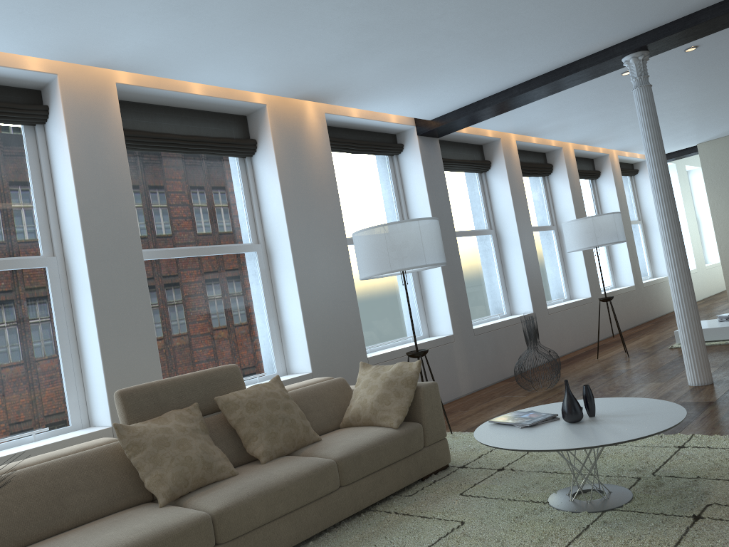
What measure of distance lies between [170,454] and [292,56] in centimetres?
284

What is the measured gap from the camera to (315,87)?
5.21 metres

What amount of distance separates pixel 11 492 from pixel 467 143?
6.72 metres

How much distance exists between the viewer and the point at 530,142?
29.2 feet

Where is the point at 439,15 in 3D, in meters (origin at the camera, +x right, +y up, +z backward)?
(0.51, 1.74, -4.26)

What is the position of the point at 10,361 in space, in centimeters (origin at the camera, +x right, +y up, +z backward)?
(-223, -55, -397)

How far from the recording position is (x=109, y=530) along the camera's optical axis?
8.95 feet

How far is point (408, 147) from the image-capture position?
7.06m

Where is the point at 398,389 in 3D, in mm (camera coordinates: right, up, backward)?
(216, -740, -4036)

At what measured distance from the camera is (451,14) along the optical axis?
4284 mm

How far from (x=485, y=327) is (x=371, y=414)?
11.8 feet

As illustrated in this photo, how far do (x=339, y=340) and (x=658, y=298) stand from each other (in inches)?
326

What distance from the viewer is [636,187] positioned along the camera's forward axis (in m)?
12.6

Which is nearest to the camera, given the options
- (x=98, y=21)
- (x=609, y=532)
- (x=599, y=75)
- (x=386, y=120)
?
(x=609, y=532)

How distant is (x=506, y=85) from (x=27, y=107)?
4129 mm

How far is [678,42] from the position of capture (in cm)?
537

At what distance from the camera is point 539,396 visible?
20.0 ft

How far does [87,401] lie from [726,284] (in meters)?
11.1

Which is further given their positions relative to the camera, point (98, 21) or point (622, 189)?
point (622, 189)

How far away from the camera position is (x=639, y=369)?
6.59 metres

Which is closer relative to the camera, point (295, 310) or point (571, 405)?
point (571, 405)

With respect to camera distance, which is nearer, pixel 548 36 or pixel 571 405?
pixel 571 405

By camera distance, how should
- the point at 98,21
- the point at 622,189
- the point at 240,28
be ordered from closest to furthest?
1. the point at 98,21
2. the point at 240,28
3. the point at 622,189
